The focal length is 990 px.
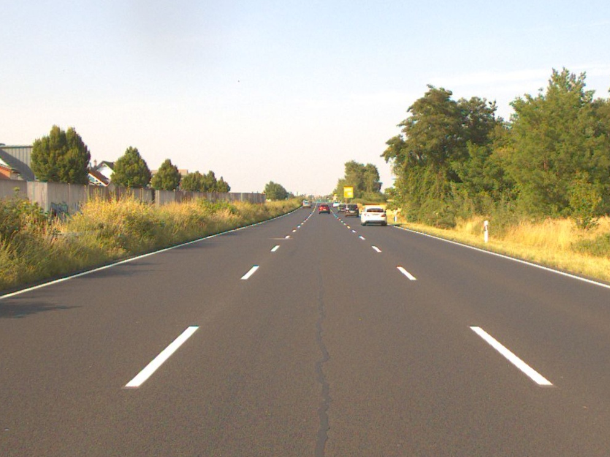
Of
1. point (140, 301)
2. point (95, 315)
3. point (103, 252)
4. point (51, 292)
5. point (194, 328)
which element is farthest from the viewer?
point (103, 252)

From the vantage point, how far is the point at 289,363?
9.53m

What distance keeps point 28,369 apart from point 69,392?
1.40 m

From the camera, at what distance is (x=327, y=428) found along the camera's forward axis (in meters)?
6.88

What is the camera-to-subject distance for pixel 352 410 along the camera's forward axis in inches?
287

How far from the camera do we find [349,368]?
30.3 feet

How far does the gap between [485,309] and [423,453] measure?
8649mm

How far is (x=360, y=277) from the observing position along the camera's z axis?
20425mm

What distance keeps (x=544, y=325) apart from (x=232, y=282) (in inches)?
316

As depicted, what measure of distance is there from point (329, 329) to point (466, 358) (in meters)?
2.66

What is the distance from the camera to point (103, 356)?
10136mm

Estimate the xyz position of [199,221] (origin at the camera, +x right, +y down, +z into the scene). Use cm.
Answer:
(-511, -33, 4824)

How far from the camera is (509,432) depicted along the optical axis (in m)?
6.63

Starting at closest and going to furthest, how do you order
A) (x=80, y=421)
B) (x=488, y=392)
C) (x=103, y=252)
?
(x=80, y=421) → (x=488, y=392) → (x=103, y=252)

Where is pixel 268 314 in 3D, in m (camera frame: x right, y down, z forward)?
(-0.51, 1.14, 13.88)

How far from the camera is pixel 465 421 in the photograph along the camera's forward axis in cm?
705

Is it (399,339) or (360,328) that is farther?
(360,328)

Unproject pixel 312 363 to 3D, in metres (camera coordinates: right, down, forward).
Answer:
(0.07, 1.24, 9.59)

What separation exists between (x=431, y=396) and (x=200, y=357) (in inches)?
111

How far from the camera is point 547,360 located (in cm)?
972

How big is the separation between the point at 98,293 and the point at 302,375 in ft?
28.7

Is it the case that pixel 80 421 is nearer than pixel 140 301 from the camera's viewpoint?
Yes

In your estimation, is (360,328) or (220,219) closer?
(360,328)
